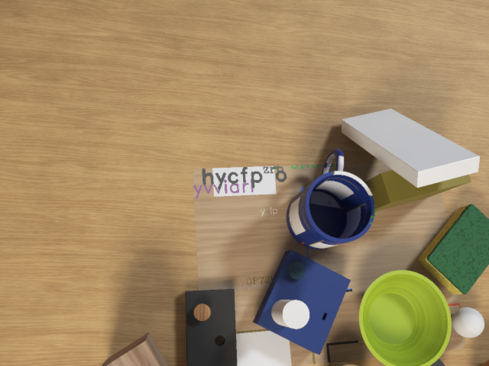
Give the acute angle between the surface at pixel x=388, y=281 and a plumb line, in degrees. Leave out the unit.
30
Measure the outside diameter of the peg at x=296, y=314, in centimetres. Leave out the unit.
3
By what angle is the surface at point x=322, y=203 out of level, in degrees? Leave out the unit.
0
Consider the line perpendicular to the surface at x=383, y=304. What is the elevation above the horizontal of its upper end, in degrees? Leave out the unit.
90
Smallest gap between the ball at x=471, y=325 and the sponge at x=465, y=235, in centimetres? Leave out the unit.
2
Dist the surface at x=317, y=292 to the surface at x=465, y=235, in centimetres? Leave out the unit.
23
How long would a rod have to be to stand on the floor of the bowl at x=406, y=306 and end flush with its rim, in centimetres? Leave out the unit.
4
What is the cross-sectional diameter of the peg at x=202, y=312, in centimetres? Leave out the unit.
2
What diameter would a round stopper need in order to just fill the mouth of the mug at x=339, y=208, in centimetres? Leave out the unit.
8
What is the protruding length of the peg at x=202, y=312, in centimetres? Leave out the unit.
1
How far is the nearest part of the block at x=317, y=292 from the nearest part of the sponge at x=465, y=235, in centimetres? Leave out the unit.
11
